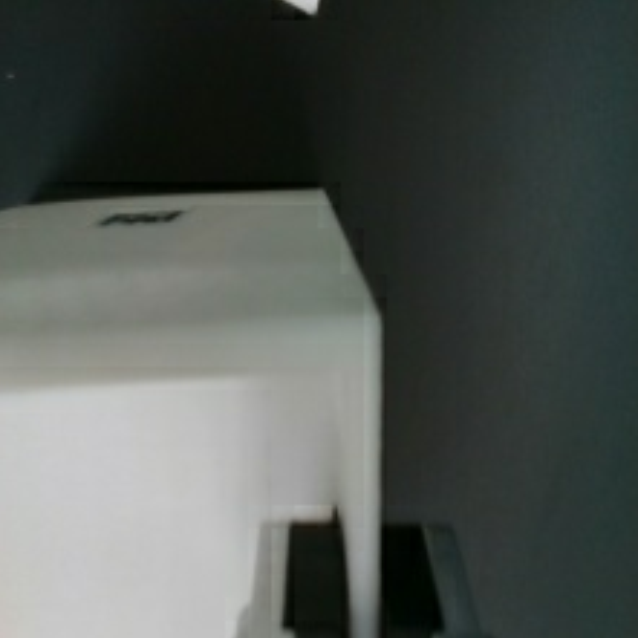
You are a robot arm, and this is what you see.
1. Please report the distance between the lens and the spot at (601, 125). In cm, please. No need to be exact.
Approximately 18 centimetres.
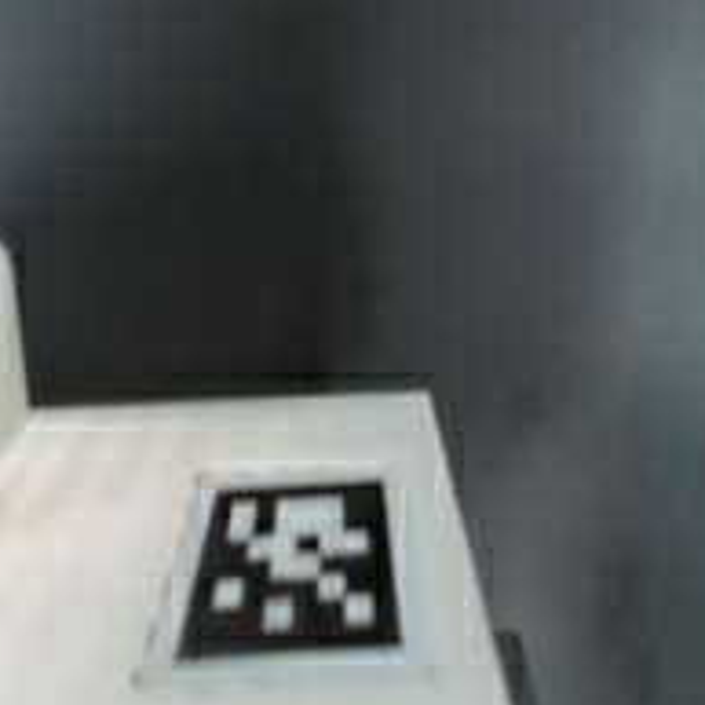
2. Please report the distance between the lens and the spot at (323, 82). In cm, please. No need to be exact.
Approximately 10 centimetres.
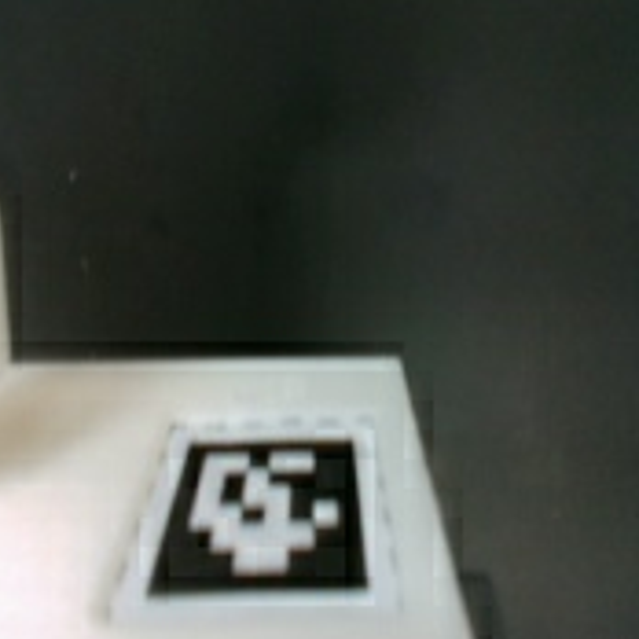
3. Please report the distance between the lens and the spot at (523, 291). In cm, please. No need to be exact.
Approximately 13 centimetres.
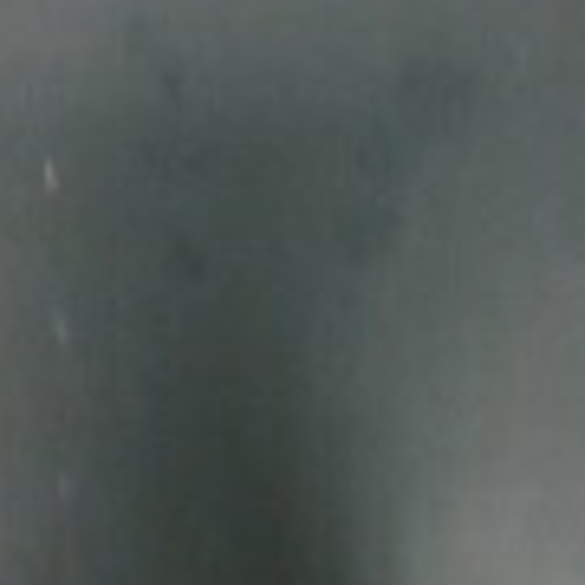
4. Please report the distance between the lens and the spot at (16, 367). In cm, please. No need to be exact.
Approximately 13 centimetres.
